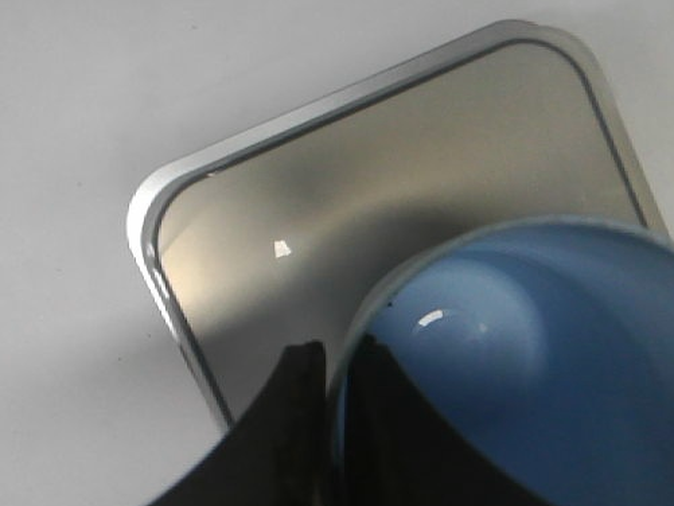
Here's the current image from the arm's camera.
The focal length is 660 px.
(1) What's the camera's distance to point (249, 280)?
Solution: The camera sees point (249, 280) at a depth of 17.7 centimeters.
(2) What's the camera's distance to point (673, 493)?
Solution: The camera sees point (673, 493) at a depth of 14.1 centimeters.
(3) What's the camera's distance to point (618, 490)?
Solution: The camera sees point (618, 490) at a depth of 15.0 centimeters.
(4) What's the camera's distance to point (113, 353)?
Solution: The camera sees point (113, 353) at a depth of 20.8 centimeters.
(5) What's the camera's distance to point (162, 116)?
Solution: The camera sees point (162, 116) at a depth of 20.6 centimeters.
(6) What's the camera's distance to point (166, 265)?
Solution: The camera sees point (166, 265) at a depth of 17.4 centimeters.
